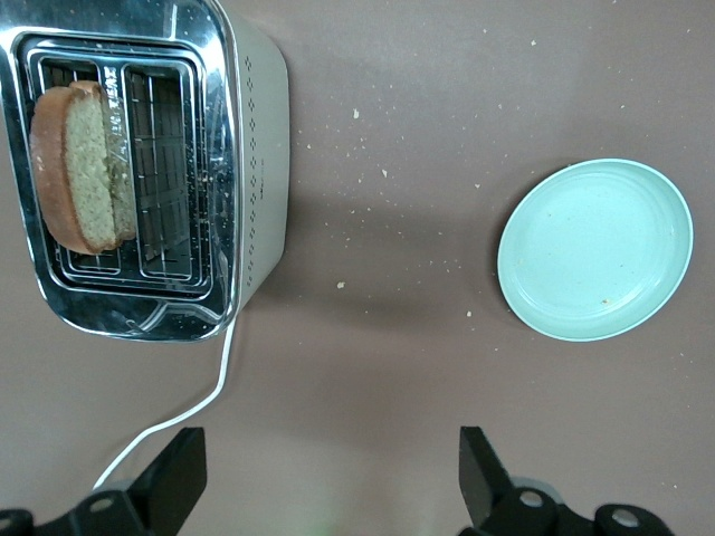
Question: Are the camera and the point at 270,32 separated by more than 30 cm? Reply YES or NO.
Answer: YES

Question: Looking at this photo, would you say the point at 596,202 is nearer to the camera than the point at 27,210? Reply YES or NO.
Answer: NO

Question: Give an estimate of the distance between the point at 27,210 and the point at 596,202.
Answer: 50 cm

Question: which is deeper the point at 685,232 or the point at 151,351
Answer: the point at 151,351

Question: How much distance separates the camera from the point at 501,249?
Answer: 46 cm

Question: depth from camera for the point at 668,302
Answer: 49 cm

